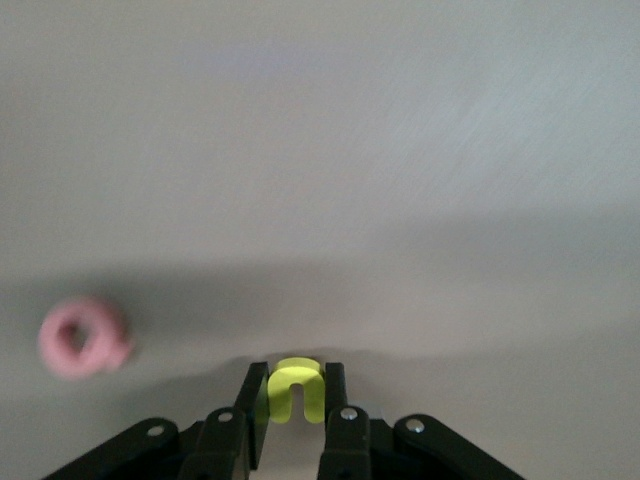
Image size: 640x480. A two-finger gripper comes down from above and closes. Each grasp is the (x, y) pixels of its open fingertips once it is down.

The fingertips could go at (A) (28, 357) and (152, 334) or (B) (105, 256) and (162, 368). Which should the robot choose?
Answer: A

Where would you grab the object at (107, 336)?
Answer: [[57, 281], [118, 390]]

